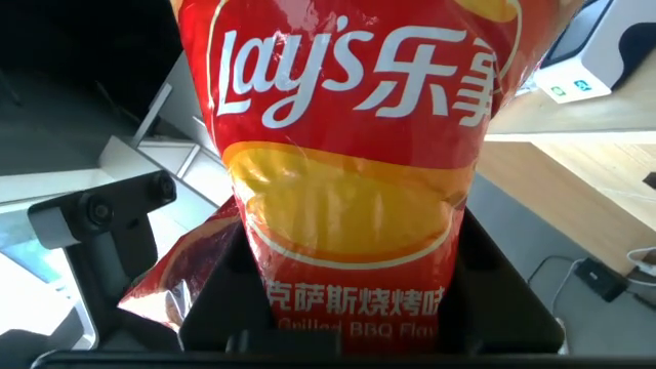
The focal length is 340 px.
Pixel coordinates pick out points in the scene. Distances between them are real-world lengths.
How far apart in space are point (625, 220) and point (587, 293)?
39.3 cm

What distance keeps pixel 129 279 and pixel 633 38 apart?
1.727 ft

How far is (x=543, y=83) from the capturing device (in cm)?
44.6

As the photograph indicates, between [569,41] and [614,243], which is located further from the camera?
[614,243]

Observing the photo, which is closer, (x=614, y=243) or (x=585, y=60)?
(x=585, y=60)

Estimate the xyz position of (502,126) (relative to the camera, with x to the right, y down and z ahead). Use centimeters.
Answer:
(31.6, -11.0, 60.5)

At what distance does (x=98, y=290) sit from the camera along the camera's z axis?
0.690 feet

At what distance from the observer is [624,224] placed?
1245 mm

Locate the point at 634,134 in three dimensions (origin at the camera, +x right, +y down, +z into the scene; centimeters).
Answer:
(27.9, -4.9, 30.4)

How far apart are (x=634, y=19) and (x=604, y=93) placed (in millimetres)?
77

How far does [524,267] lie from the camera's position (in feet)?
5.923

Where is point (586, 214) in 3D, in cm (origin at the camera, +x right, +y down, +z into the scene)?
(98.8, 10.2, 127.9)

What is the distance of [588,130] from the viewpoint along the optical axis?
362 mm

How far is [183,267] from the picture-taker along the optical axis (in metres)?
0.108

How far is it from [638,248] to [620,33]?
4.279 feet

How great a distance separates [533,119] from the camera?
501mm

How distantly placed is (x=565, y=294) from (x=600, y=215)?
1.562 feet

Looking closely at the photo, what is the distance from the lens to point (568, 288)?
153.7cm

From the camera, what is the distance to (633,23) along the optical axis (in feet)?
1.167

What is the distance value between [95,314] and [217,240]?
0.158m
